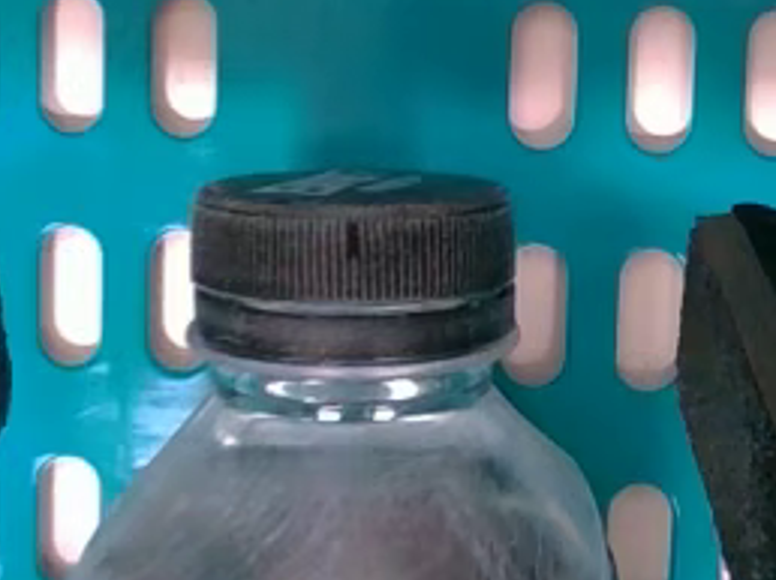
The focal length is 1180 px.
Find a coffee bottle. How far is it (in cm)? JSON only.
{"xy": [356, 551], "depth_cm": 12.4}
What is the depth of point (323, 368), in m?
0.129
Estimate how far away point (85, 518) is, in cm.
19.2
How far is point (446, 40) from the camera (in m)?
0.185
